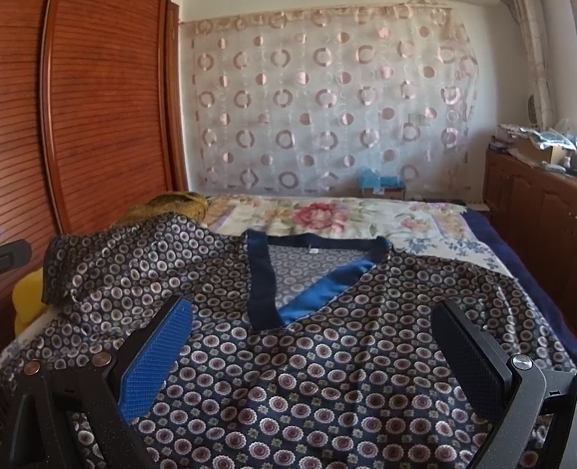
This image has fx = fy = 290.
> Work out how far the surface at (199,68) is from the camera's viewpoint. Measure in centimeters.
201cm
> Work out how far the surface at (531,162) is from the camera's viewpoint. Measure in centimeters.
121cm
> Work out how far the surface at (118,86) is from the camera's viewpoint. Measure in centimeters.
92cm
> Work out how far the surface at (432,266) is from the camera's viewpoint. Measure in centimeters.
37cm
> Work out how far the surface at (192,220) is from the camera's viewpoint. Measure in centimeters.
49cm
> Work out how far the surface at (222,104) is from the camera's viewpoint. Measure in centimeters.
211cm
